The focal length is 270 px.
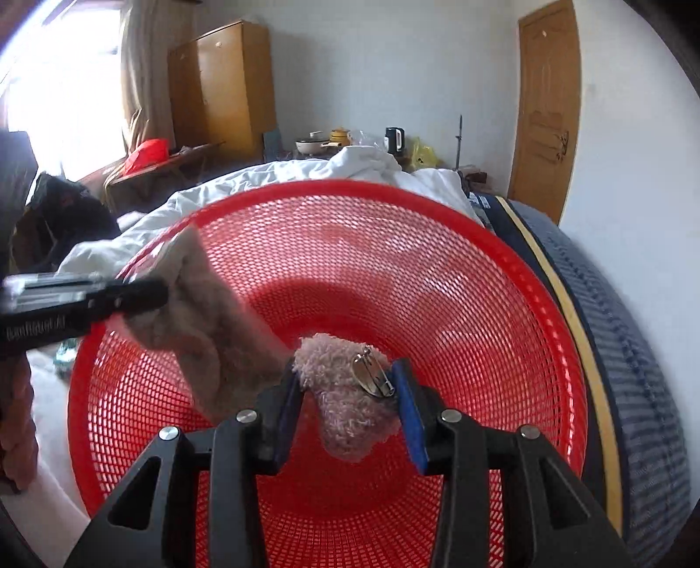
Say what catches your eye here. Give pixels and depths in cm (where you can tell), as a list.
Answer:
- metal safety pin [372,376]: 10.7 cm
- red mesh basket [481,305]

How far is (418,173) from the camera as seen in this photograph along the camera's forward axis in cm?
86.0

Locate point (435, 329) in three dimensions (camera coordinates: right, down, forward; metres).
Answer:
(0.072, 0.030, 0.214)

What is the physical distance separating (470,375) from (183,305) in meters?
0.209

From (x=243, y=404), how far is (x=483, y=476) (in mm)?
157

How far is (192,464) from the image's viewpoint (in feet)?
0.199

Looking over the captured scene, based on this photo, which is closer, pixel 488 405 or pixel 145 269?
pixel 145 269

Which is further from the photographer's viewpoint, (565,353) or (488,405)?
(488,405)

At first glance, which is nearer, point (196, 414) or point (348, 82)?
point (196, 414)

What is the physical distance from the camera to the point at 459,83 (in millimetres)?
1632

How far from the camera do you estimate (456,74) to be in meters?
1.588

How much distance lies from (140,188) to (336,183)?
235.6 cm

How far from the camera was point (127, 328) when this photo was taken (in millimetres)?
122

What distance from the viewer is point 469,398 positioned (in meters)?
0.177

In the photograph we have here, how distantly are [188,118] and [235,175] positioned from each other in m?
1.721

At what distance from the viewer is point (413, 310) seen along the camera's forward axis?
22.7cm

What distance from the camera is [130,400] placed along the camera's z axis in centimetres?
14.1

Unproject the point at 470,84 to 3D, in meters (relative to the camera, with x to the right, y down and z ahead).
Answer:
(1.044, -1.814, 1.612)
